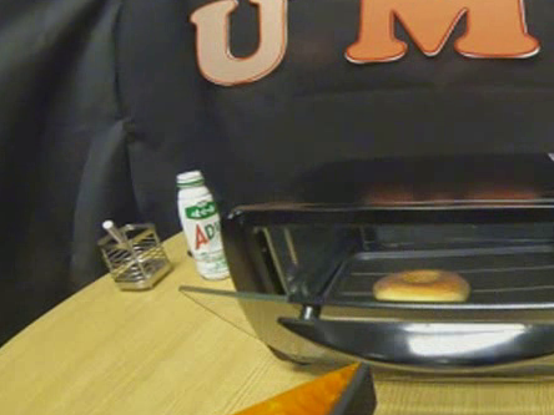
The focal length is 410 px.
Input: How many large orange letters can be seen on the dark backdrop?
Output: Two
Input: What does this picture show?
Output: A black toaster oven with its door open and a round bread-like item inside sits on a wooden table, with a white bottle and a small metal wire holder beside it and a dark cloth with large letters behind.
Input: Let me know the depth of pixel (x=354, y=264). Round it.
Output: Seen from the camera, pixel (x=354, y=264) lies at a depth of 44 cm.
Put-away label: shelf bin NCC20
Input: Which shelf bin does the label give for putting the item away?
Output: NCC20
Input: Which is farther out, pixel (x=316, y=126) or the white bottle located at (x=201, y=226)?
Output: From the camera's viewpoint, the farther of pixel (x=316, y=126) and the white bottle located at (x=201, y=226) is pixel (x=316, y=126).
